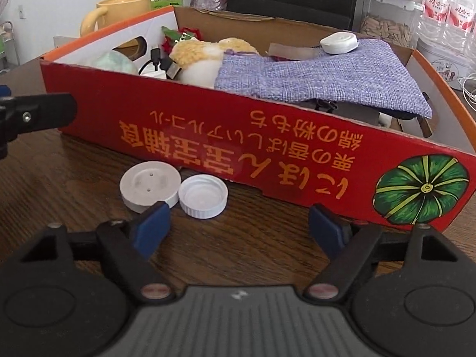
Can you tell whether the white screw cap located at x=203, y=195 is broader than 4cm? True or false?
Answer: False.
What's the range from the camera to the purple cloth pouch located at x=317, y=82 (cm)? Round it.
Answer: 16cm.
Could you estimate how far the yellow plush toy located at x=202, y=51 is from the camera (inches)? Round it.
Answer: 9in.
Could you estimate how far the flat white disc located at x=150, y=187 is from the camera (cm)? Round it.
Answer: 17cm.
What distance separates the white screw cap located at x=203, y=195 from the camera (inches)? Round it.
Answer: 7in.
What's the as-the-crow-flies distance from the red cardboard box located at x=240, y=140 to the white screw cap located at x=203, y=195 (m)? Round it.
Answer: 0.04m.
